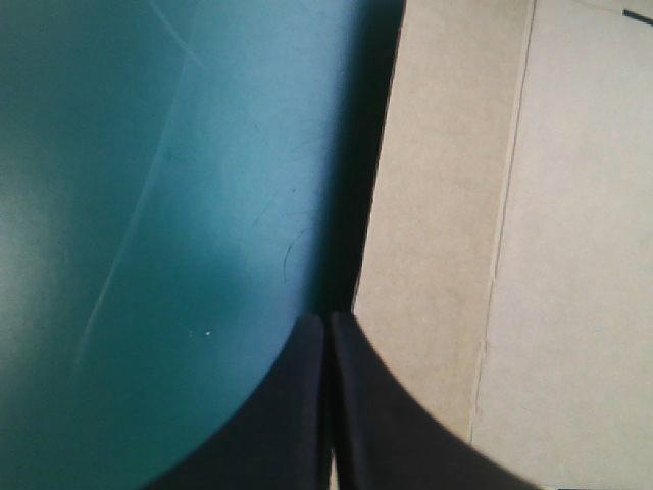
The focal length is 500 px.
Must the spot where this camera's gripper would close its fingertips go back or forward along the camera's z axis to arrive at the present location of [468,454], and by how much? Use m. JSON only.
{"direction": "back", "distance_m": 0.055}

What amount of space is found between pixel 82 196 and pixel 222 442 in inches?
6.82

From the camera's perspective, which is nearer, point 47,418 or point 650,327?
point 47,418

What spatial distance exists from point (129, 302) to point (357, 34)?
16.3 cm

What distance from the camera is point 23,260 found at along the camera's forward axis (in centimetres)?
20.8

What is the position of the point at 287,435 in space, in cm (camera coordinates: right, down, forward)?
(-0.5, 3.0, 7.1)

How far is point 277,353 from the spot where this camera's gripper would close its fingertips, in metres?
0.126

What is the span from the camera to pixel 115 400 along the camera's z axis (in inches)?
8.71

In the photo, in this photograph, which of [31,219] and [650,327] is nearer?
[31,219]

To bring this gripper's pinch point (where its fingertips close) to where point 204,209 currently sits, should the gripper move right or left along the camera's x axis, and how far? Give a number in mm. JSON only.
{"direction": "left", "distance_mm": 55}

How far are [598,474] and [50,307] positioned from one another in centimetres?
31.1

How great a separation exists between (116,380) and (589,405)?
0.844ft

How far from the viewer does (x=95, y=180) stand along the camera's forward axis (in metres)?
0.214

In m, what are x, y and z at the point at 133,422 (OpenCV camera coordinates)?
(-0.083, 0.089, 0.224)

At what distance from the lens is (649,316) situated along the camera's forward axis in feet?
0.994

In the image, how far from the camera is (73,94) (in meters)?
0.210

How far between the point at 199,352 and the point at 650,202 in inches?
10.48

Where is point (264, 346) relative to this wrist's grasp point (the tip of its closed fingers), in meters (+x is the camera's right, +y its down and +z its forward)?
(-0.029, 0.028, 0.118)

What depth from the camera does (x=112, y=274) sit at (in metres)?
0.218

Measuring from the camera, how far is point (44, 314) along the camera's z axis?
0.694 feet

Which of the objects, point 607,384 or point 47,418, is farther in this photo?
point 607,384

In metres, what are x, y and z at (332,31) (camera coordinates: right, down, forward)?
(0.005, -0.090, 0.240)

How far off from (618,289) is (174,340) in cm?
24.8

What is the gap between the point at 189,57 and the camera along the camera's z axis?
0.222m

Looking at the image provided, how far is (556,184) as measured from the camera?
0.279m
